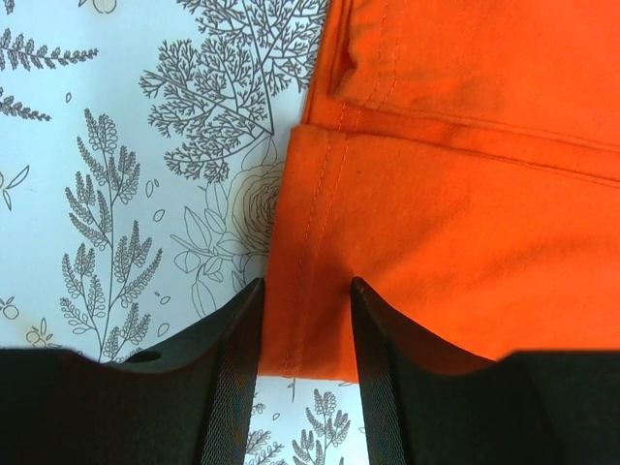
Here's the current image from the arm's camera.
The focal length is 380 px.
pixel of the hem ... (315, 321)
the point at (79, 75) z-depth (millimeters) ... 127
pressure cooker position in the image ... not in view
